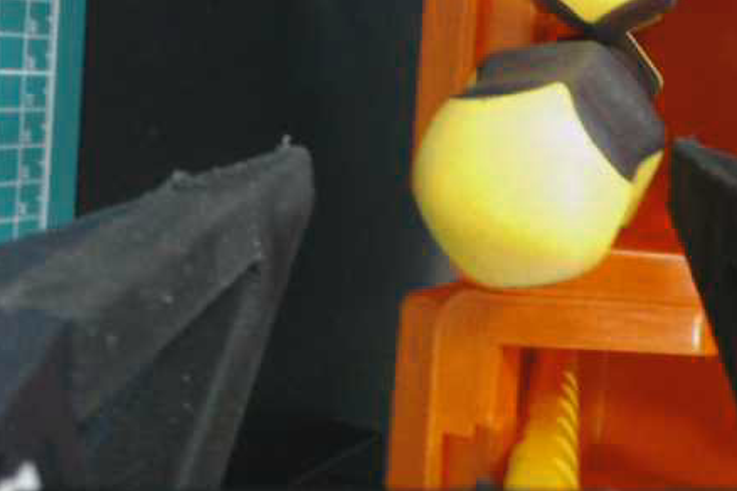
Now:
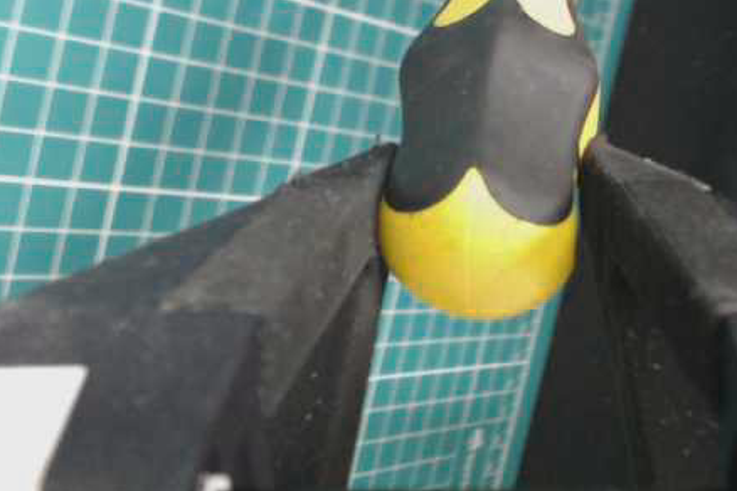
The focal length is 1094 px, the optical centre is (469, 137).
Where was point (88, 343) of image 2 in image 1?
on the gripper
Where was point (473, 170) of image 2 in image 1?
moved
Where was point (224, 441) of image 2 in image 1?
on the gripper
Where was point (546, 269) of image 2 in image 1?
moved
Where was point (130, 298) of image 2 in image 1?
on the gripper
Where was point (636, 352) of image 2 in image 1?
on the gripper
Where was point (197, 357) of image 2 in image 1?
on the gripper
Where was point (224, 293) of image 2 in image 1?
on the gripper
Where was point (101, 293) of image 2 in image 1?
on the gripper
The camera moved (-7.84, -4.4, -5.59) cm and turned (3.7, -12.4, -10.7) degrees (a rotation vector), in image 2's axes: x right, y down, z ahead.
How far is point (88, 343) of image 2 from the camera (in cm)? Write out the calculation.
Match in image 1: it moves with the camera, so can't triangulate
Depth ≈ 7.8 cm
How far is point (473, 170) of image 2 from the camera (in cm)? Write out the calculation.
Match in image 1: it moved, so can't triangulate
Depth ≈ 12.4 cm
